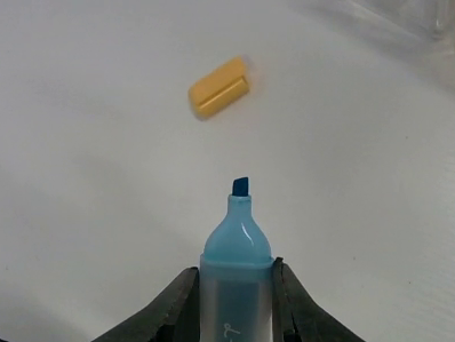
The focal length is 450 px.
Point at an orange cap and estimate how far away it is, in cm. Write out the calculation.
Pixel: (220, 86)
Edge pixels: (191, 107), (246, 71)
Size in the image = √((246 - 191)² + (107 - 71)²) = 66 px
True size ≈ 4.3 cm
Depth = focal length · true size / size in the image = 450 · 4.3 / 66 = 29.3 cm
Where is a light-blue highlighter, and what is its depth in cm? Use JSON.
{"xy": [232, 341], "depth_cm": 14.0}
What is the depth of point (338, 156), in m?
0.277
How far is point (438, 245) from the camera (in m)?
0.251
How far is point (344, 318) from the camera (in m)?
0.264
